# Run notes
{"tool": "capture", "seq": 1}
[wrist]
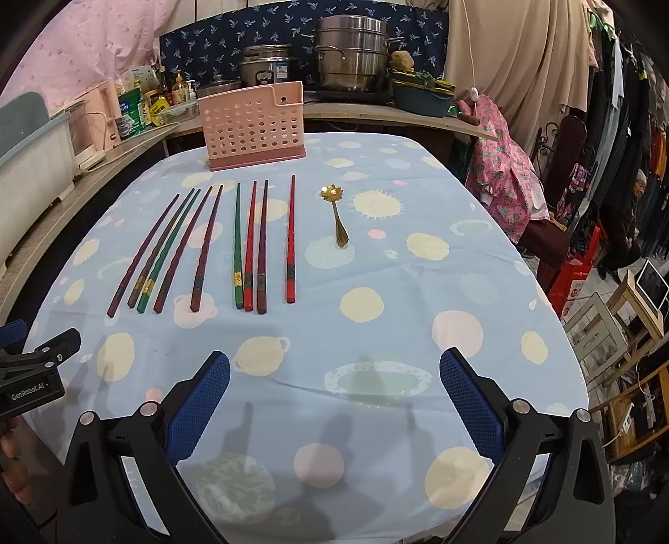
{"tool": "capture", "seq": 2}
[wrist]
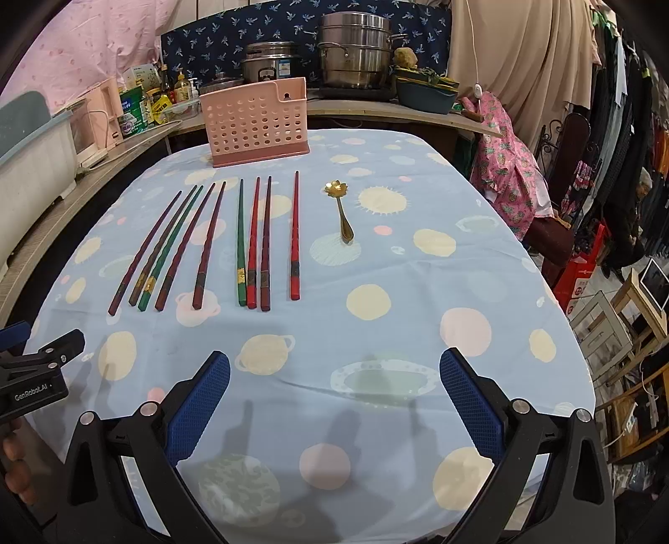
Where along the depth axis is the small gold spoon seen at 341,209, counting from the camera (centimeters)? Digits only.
30
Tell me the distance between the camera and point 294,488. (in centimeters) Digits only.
11
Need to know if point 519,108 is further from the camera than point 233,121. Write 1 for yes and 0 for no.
1
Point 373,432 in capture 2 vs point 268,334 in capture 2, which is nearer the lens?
point 373,432 in capture 2
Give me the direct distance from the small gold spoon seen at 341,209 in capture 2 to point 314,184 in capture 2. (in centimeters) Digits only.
8
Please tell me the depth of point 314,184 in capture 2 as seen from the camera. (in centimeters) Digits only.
34
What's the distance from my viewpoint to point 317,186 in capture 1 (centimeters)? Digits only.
35
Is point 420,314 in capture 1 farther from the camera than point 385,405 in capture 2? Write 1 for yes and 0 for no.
1
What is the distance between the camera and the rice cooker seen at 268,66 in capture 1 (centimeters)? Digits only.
71
